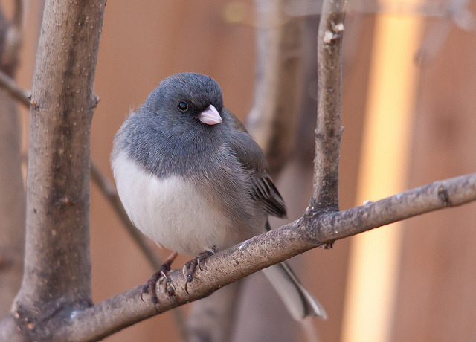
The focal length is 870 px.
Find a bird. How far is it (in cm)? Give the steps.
Location: (198, 181)
Opposite edges: (146, 99), (298, 320)
Size in the image = sqrt((298 - 146)**2 + (320 - 99)**2) = 268 px
Physical size ~ 11.8 cm
Distance from the camera = focal length * physical size / size in the image = 870 * 11.8 / 268 = 38.3 cm
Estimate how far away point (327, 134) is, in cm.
29.0
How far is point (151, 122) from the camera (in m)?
0.396
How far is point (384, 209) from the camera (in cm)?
26.9
